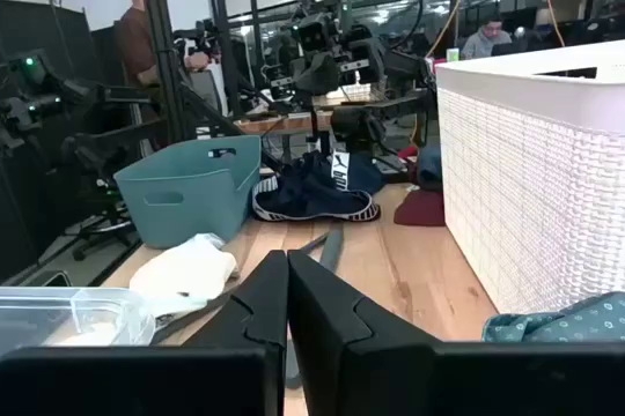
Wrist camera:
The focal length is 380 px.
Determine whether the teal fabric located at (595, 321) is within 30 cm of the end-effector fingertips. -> yep
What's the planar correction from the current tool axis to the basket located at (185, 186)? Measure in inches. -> Shift 4.3 in to the left and 3.7 in down.
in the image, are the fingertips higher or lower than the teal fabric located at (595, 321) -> The fingertips are higher in the image.
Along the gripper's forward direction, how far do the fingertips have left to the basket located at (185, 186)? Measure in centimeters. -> Around 38.9 cm to go.
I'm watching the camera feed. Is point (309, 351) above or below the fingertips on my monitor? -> In the photo, point (309, 351) is below the fingertips.
